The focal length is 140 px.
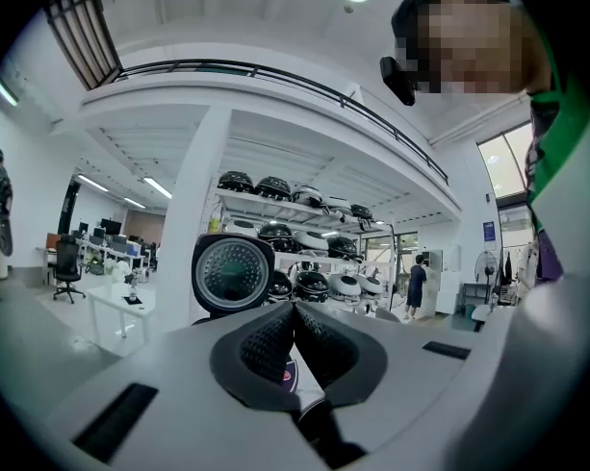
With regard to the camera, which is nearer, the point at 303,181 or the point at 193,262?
the point at 193,262

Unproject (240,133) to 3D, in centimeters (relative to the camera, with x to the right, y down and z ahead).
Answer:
(-71.9, -135.7, 161.3)

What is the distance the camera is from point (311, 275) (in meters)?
1.417

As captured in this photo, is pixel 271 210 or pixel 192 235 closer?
pixel 192 235

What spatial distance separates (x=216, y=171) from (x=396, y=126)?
4051mm

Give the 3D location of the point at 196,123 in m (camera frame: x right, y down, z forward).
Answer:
(-1.055, -1.214, 1.149)

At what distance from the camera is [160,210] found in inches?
182.43

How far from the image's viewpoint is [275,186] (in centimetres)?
112.4

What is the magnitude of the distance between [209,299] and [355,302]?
136.6 cm

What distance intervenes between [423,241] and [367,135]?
4088mm

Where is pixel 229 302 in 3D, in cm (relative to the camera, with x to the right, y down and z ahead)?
(-21.8, 22.6, 44.1)

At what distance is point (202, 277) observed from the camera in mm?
403

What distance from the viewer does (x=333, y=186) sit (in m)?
2.916

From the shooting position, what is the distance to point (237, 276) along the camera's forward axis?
0.456 metres

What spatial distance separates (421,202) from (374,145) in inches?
94.31

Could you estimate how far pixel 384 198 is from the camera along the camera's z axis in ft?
10.283

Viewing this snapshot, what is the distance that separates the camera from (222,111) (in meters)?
0.976

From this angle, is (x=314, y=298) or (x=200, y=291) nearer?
(x=200, y=291)

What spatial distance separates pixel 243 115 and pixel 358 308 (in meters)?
2.169

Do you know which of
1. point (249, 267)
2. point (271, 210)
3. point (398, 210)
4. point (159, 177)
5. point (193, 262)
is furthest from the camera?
point (398, 210)

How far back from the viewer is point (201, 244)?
1.279 feet

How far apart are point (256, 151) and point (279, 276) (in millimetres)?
1864

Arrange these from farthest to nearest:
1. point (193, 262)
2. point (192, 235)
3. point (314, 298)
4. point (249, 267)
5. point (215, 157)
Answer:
point (314, 298)
point (215, 157)
point (192, 235)
point (249, 267)
point (193, 262)
